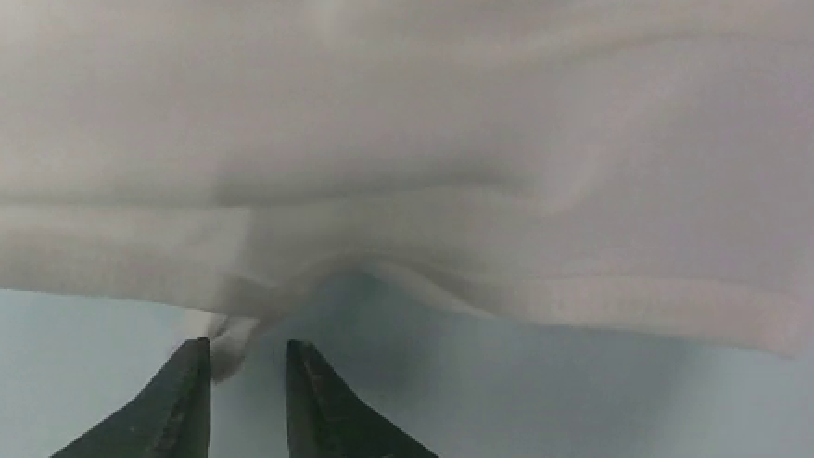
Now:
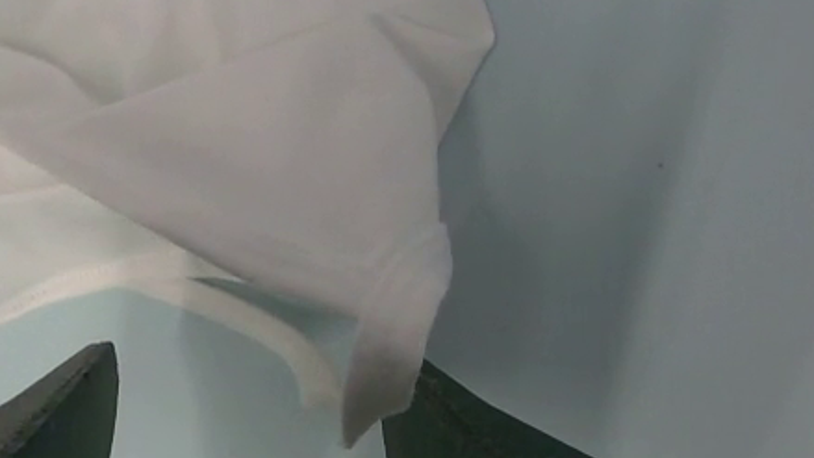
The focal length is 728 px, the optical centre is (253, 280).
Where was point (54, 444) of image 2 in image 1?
on the gripper
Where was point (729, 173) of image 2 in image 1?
out of view
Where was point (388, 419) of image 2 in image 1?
on the gripper
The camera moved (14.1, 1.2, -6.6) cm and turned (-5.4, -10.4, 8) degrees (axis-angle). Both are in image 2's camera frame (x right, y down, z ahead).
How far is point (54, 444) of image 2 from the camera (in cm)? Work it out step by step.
In image 1: it moves with the camera, so can't triangulate
Depth ≈ 10.3 cm
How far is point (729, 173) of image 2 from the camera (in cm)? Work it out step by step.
In image 1: out of view, so can't triangulate
Depth ≈ 12.5 cm
